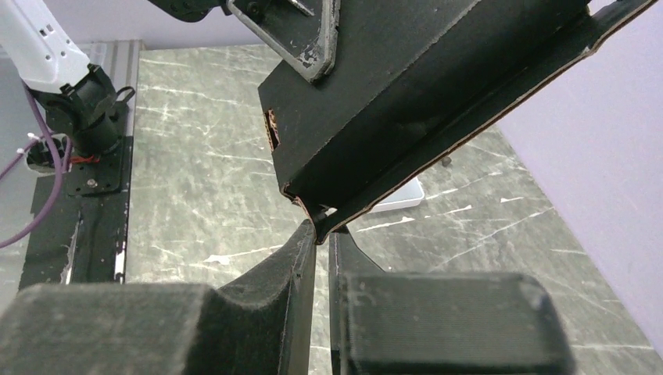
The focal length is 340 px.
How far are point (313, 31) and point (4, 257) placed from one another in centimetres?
54.1

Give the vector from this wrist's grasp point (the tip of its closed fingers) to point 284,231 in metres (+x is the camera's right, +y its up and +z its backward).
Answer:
(-0.076, -0.051, -0.371)

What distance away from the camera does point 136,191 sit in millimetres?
526

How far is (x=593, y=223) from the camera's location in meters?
0.558

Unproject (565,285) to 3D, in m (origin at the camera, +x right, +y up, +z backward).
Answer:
(0.359, -0.157, -0.529)

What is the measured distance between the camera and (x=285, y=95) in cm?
16.5

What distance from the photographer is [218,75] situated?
701mm

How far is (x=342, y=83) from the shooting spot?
0.443 feet

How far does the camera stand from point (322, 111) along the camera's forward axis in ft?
0.456

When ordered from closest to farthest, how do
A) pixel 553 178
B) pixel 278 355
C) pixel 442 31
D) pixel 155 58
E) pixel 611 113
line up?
1. pixel 278 355
2. pixel 442 31
3. pixel 611 113
4. pixel 553 178
5. pixel 155 58

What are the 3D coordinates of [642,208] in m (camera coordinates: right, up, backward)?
(0.440, -0.032, -0.485)

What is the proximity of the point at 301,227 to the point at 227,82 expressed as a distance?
0.638 m

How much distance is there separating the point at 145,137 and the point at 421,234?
501 millimetres

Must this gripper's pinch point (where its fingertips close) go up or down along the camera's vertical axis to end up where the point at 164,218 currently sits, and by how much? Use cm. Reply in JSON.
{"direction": "down", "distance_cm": 3.0}

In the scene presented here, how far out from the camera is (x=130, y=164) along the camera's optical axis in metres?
0.551

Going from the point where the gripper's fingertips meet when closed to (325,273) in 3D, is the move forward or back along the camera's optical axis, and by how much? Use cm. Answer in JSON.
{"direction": "back", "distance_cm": 6.3}

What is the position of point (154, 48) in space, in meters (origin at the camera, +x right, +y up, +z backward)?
(-0.406, 0.306, -0.745)

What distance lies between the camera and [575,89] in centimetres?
55.4

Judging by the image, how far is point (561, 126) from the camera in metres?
0.588

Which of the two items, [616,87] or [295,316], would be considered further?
[616,87]

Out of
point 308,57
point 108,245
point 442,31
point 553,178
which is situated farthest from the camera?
point 553,178

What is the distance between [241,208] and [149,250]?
13.9 centimetres

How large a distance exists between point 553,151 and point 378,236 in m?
0.364

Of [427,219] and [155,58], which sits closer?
[427,219]

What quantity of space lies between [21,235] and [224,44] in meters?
0.544

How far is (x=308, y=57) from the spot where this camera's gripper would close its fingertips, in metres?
0.077

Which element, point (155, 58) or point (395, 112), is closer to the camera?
point (395, 112)
